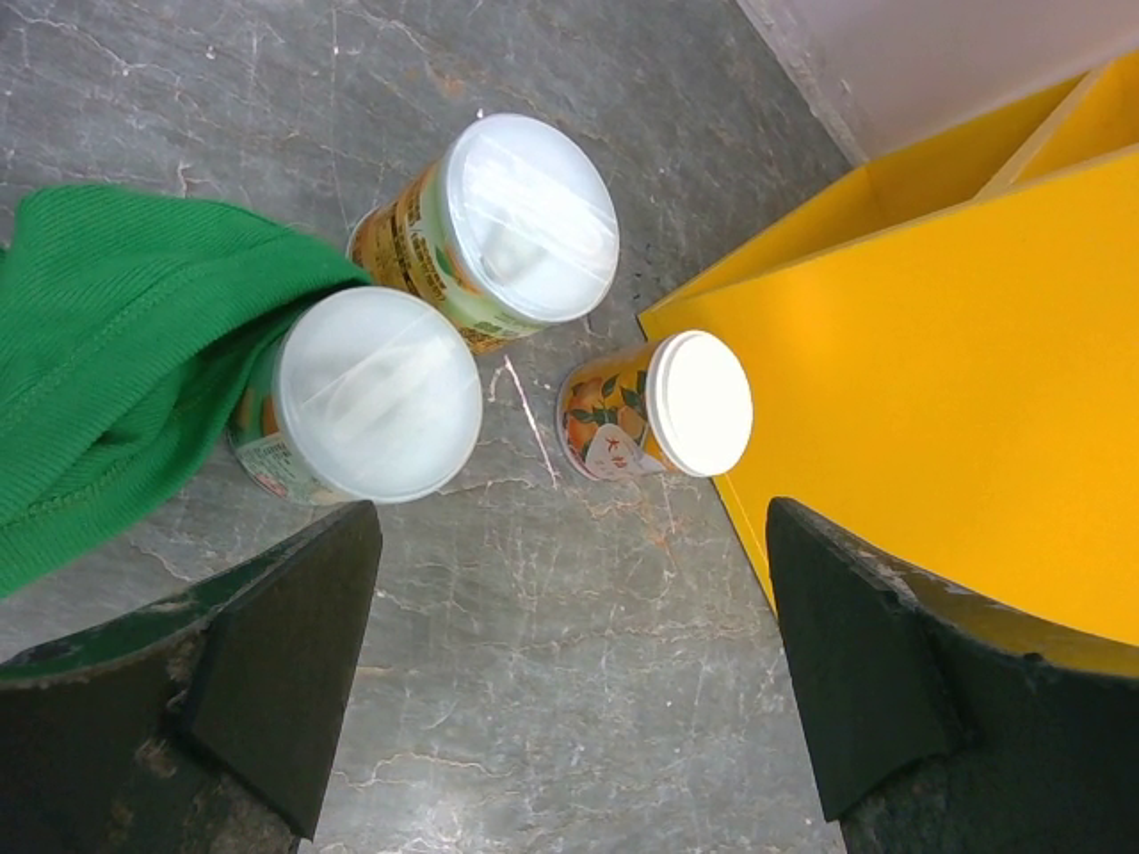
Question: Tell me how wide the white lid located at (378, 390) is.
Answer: 6.7 centimeters.

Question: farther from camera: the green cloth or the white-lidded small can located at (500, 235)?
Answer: The white-lidded small can.

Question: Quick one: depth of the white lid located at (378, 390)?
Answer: 21.3 centimeters.

